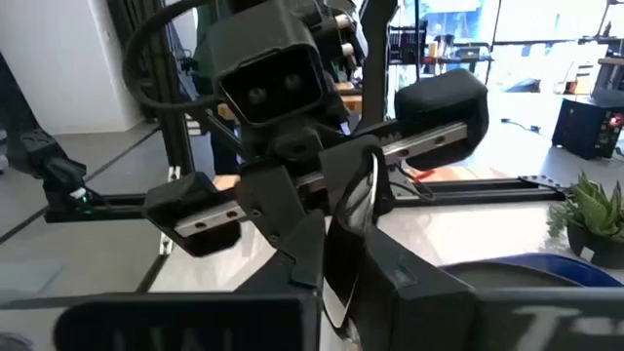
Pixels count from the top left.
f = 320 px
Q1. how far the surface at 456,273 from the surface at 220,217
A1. About 32.6 centimeters apart.

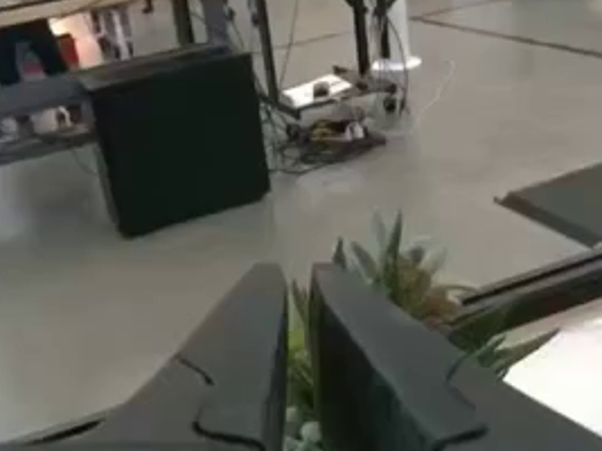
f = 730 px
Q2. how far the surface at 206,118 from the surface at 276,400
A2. About 254.8 centimeters apart.

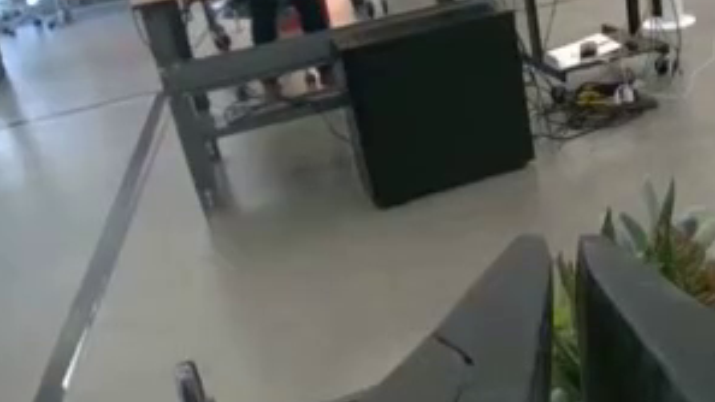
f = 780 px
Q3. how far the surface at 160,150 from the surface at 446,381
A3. About 359.5 centimeters apart.

